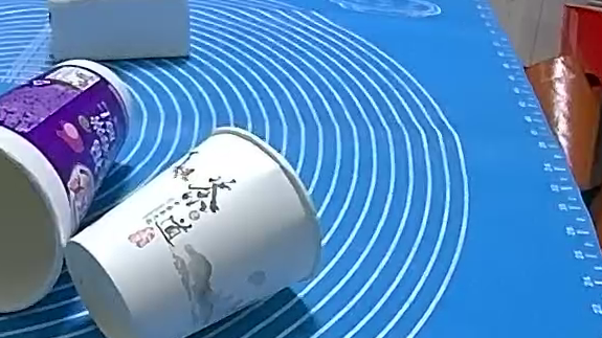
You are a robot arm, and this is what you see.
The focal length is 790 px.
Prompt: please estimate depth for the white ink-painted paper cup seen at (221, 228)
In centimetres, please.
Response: 27.2 cm

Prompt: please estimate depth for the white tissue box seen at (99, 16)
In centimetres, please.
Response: 47.2 cm

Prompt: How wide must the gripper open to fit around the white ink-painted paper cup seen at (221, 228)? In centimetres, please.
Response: 5.6 cm

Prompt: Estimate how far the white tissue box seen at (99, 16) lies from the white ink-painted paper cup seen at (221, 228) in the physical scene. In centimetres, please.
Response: 25.7 cm

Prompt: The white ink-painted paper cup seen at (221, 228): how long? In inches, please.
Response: 3.5 in

